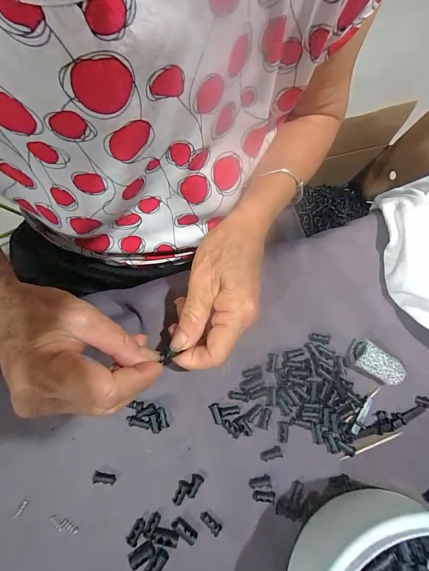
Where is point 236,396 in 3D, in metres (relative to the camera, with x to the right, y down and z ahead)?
(0.019, 0.098, 0.245)

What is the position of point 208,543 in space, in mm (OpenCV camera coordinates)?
(-5, 204, 221)

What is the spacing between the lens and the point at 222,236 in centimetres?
20.6

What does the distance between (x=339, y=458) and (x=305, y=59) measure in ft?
1.025

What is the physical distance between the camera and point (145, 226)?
0.289 meters

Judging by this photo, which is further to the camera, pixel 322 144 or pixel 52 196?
pixel 322 144

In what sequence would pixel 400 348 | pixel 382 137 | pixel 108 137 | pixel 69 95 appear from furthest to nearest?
pixel 382 137, pixel 400 348, pixel 108 137, pixel 69 95

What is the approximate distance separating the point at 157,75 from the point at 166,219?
0.441ft

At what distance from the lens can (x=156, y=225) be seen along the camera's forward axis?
290mm

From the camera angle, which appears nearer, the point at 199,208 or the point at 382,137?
the point at 199,208

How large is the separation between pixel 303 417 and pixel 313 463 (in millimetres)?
36

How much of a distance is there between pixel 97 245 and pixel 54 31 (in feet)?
0.603

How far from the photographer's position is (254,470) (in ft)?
0.766

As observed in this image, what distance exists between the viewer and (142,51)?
148mm

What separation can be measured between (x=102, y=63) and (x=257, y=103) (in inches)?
4.40

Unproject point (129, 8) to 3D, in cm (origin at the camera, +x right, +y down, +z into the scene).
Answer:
(-4.0, -13.1, 13.2)

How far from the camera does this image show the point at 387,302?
0.901ft

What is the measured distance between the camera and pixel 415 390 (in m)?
0.255

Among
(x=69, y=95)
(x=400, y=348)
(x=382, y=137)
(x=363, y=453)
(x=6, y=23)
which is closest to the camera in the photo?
(x=6, y=23)

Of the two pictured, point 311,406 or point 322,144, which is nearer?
point 311,406

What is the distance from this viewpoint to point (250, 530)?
8.76 inches

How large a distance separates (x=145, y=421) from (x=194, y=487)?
0.064 metres

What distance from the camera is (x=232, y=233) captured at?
0.205 metres
